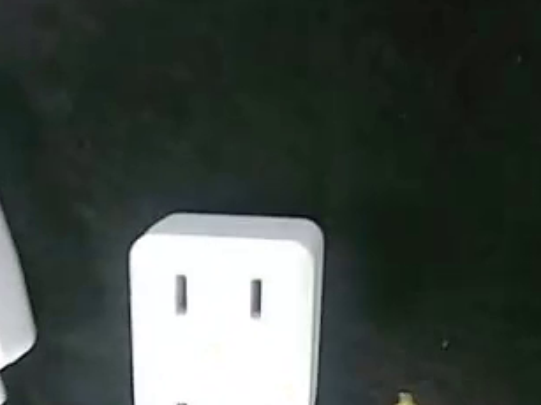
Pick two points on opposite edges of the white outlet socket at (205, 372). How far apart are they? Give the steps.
Physical span ≈ 2.9 cm
Opposite edges: (134, 372), (316, 372)
Span in pixels = 316 - 134 = 182 px
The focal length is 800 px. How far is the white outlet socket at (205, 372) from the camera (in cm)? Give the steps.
Distance = focal length * physical span / span in pixels = 800 * 2.9 / 182 = 12.7 cm
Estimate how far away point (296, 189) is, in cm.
14.1
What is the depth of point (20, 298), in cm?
15.0
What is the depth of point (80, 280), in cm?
15.4
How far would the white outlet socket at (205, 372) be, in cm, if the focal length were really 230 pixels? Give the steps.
Distance = focal length * physical span / span in pixels = 230 * 2.9 / 182 = 3.7 cm
